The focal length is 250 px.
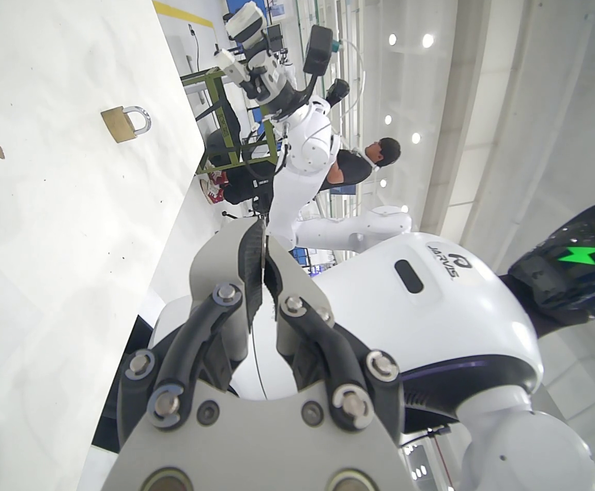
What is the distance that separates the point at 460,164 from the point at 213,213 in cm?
353.7

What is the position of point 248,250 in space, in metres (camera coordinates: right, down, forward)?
(-0.021, 0.002, 0.107)

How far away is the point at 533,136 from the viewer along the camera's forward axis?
2.791 meters

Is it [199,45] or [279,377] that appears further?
[199,45]

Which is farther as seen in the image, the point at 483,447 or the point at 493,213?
the point at 493,213

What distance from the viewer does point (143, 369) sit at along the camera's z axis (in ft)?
0.223

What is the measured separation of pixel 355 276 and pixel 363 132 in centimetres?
571.7

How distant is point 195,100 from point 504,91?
364.3 cm

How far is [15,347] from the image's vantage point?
0.161m

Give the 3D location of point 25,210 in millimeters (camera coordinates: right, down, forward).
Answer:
(-246, -31, 184)

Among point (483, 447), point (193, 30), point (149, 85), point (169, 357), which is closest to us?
point (169, 357)

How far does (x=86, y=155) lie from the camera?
265 millimetres

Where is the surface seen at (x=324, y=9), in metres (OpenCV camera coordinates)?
(0.537, -4.350, 4.326)

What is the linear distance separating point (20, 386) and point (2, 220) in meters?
0.137

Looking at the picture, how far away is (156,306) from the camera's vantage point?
0.758m

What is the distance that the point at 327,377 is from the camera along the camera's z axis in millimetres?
70

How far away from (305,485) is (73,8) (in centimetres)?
50.8

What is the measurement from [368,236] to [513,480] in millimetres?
479

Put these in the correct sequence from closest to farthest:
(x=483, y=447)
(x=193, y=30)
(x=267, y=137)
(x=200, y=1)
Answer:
(x=483, y=447) < (x=267, y=137) < (x=193, y=30) < (x=200, y=1)

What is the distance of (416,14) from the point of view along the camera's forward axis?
3.684m

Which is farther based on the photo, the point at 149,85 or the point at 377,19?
the point at 377,19

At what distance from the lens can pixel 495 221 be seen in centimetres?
368.0

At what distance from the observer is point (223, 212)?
279.7 cm
